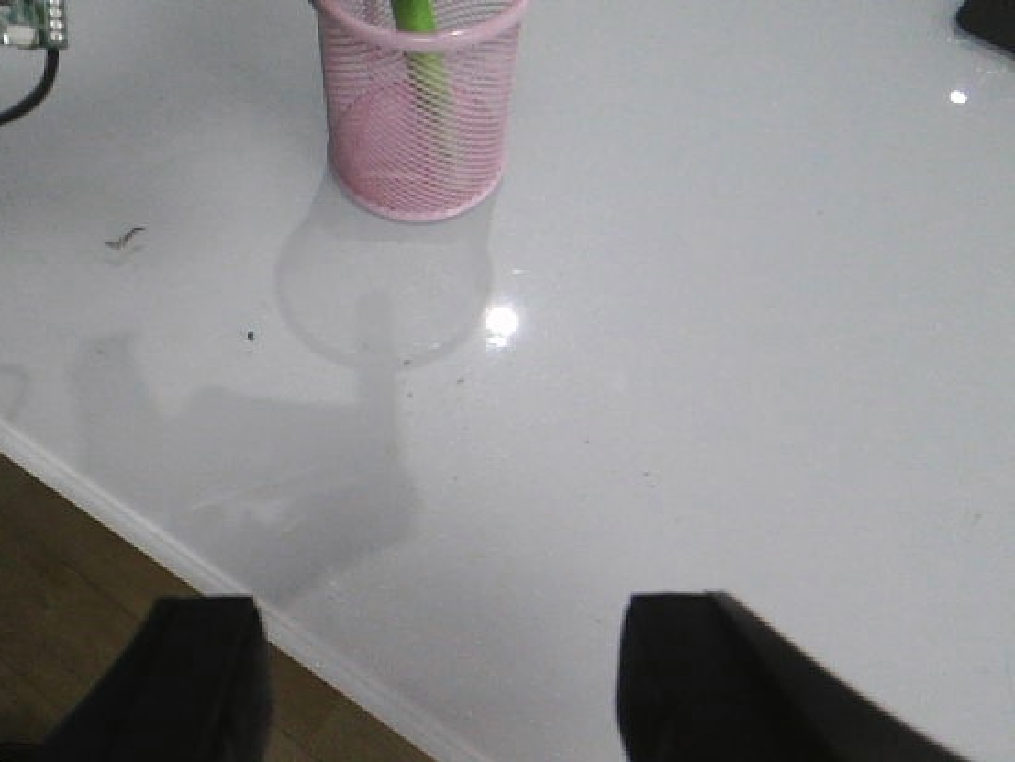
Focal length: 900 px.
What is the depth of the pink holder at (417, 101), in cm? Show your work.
Actual size ≈ 7.2 cm
Opposite edges: (327, 111), (507, 111)
Apparent size = 507 - 327 = 180 px
Depth = focal length · actual size / apparent size = 900 · 7.2 / 180 = 36.0 cm
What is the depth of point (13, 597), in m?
1.11
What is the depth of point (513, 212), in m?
0.40
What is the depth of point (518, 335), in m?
0.37
